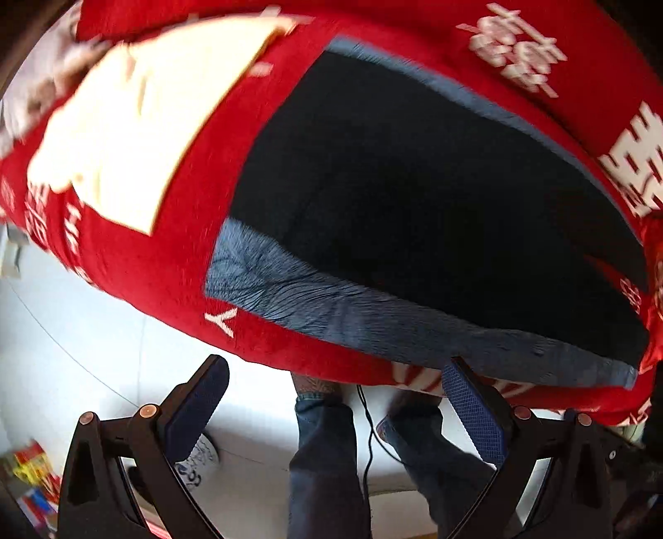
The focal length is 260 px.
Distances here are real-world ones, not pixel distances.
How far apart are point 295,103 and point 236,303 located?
7.71 inches

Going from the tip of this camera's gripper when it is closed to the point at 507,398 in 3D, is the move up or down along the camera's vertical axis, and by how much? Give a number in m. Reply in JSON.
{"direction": "down", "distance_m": 0.121}

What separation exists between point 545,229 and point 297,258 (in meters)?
0.280

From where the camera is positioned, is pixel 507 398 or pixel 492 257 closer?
pixel 492 257

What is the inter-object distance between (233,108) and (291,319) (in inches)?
8.86

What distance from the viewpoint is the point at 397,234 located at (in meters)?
0.200

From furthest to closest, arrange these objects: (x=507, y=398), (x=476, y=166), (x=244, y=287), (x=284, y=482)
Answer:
(x=284, y=482), (x=507, y=398), (x=476, y=166), (x=244, y=287)

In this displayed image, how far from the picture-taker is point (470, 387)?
0.082 meters

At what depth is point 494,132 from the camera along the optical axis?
9.46 inches

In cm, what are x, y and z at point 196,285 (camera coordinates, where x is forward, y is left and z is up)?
(21.9, 13.1, -0.2)

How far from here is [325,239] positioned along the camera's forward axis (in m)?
0.194

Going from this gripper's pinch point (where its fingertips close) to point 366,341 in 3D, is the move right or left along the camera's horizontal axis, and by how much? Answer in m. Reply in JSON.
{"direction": "right", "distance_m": 0.026}

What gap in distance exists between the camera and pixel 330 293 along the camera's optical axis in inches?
7.85

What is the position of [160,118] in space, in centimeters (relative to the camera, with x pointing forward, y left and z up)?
(19.7, 19.9, 18.8)

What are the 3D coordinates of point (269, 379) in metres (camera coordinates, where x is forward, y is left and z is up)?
(0.694, 0.189, -0.280)

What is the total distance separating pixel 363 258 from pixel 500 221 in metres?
0.152

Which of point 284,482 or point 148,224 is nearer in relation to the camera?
point 148,224

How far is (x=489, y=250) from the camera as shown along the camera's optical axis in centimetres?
20.8

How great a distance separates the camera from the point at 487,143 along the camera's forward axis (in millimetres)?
234

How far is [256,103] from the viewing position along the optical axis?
0.698ft

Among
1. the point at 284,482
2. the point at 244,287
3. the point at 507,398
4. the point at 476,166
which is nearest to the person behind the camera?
the point at 244,287

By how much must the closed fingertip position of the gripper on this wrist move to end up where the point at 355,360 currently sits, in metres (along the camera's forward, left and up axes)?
(0.113, -0.022, -0.041)

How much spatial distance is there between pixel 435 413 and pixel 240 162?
0.751 m

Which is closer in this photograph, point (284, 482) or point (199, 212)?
point (199, 212)

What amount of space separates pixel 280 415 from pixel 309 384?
0.571ft

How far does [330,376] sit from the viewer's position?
0.261 m

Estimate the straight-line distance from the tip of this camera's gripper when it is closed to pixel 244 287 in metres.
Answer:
0.096
